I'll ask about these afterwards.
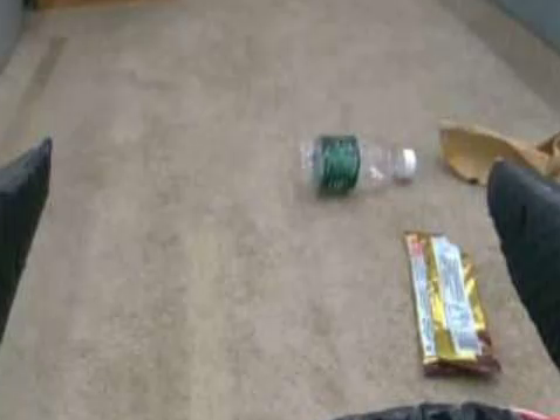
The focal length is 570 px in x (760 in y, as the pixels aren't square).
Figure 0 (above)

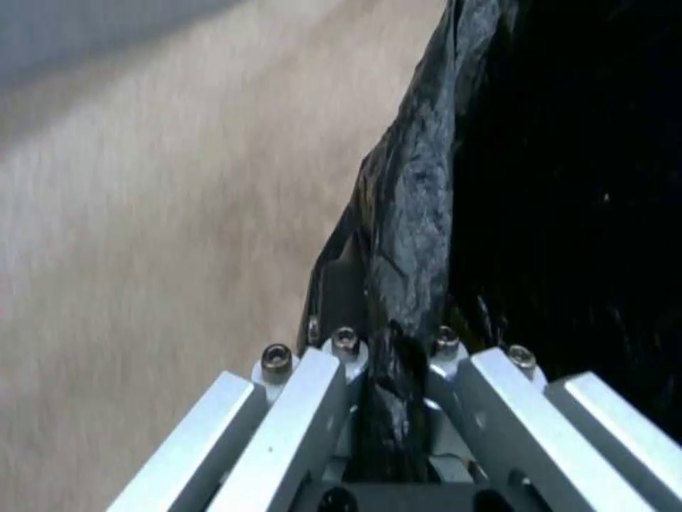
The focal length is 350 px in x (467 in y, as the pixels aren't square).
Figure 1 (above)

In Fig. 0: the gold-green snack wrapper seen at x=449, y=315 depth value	664 mm.
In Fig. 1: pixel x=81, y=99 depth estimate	408 mm.
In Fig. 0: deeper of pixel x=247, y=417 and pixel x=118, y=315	Pixel x=118, y=315.
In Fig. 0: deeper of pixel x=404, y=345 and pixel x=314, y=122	Pixel x=314, y=122.
